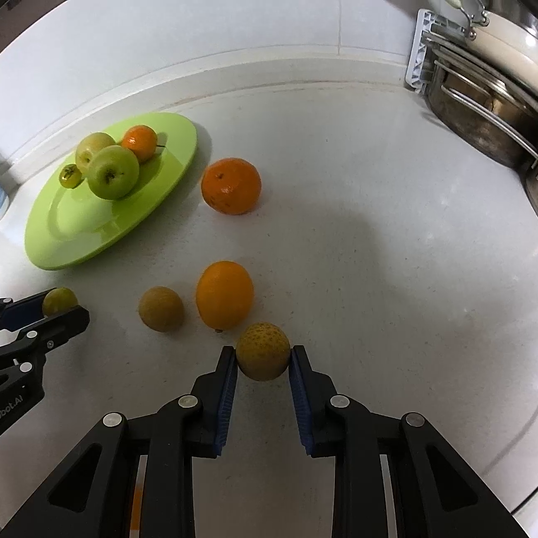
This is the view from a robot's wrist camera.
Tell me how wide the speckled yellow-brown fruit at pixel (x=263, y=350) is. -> 2.5 centimetres
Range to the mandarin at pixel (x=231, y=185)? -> 15.7 centimetres
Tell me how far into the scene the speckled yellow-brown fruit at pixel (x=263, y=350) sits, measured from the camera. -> 11.0 centimetres
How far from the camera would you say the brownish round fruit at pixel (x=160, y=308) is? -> 13.5 centimetres
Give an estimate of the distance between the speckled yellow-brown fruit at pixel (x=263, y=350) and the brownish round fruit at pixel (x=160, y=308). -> 6.5 centimetres
